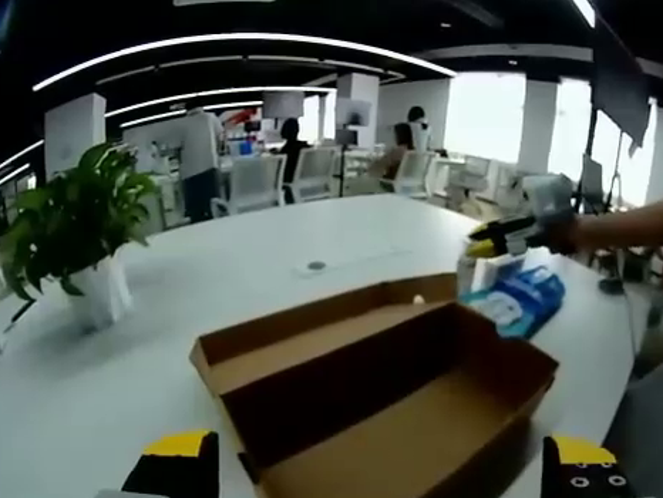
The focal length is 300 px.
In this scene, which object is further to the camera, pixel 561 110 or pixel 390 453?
pixel 561 110

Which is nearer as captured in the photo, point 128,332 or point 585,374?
point 585,374

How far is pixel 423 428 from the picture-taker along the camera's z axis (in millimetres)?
265

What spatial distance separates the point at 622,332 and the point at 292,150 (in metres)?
2.80

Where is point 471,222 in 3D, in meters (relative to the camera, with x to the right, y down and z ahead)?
(0.496, -0.107, 0.995)

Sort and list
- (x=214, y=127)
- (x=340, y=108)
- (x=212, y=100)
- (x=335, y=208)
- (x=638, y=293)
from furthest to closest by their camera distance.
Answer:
(x=212, y=100)
(x=340, y=108)
(x=214, y=127)
(x=335, y=208)
(x=638, y=293)

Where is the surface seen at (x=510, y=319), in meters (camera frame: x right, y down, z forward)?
(0.273, 0.103, 0.394)

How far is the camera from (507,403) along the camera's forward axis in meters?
0.28

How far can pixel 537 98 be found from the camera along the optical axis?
11.405 feet

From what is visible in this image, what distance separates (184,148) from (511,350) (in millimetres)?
2893

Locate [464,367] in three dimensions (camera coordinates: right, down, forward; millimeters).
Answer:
(170, 151, 337)

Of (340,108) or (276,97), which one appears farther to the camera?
(340,108)

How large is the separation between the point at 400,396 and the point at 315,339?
12.2cm

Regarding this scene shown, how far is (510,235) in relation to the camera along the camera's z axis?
0.40 meters

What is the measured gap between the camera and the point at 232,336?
370 millimetres

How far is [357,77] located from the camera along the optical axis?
539.8cm

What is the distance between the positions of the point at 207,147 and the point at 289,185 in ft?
2.87

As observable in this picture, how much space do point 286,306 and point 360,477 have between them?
0.33m

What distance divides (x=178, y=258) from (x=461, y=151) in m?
5.19

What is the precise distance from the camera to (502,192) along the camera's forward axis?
13.607 feet

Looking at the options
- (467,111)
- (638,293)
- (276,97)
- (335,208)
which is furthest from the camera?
(467,111)

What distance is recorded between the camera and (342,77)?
5.59m

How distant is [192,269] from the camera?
670 mm
